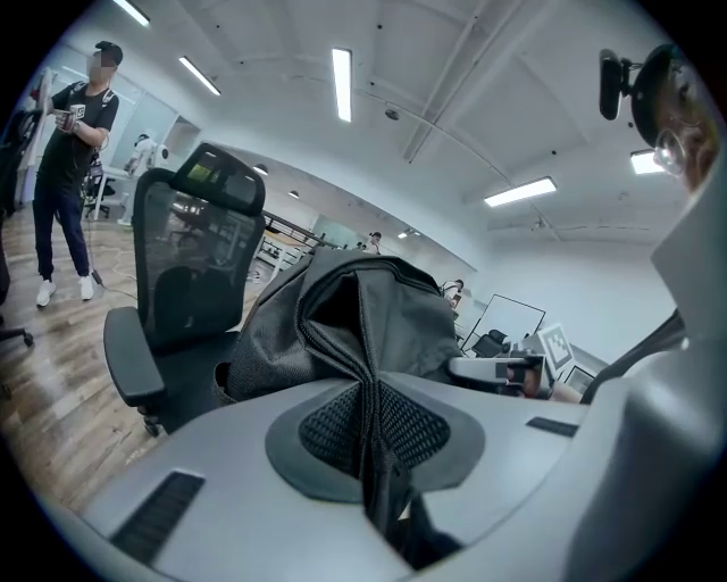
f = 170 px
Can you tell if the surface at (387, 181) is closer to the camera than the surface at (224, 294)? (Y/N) N
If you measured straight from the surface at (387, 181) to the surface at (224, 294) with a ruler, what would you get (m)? 3.57m
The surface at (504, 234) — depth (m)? 3.20m
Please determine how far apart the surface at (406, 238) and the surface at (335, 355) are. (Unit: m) 6.05m
